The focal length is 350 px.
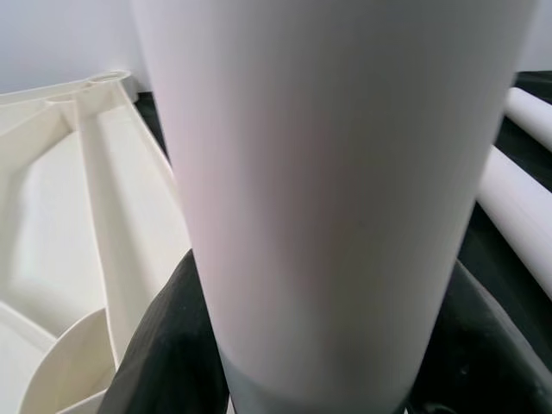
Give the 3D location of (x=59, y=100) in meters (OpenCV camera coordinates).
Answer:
(-0.278, -0.134, 0.448)

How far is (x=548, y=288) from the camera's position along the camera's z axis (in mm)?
239

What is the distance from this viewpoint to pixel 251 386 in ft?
0.198

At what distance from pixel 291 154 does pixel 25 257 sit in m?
0.302

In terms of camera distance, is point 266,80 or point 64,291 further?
point 64,291

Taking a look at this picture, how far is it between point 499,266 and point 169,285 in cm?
27.5

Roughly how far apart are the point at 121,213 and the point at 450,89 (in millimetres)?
291

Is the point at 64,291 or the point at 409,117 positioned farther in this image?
the point at 64,291

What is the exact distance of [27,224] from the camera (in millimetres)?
305

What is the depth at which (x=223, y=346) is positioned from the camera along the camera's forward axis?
6.0cm

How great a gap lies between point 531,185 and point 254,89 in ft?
1.138

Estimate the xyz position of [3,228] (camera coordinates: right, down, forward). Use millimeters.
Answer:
(-236, 21, 300)

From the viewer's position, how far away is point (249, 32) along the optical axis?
34mm

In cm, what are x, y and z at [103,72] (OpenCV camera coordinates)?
(-22.2, -17.0, 44.8)

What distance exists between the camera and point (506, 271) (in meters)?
0.260

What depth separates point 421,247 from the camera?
0.164ft

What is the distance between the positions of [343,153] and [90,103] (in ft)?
1.678

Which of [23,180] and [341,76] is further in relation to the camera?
[23,180]

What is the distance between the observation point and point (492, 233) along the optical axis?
296 millimetres

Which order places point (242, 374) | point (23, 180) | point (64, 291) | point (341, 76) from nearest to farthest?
point (341, 76)
point (242, 374)
point (64, 291)
point (23, 180)

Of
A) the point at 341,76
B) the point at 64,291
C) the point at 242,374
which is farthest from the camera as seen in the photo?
the point at 64,291

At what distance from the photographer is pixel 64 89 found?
0.451m
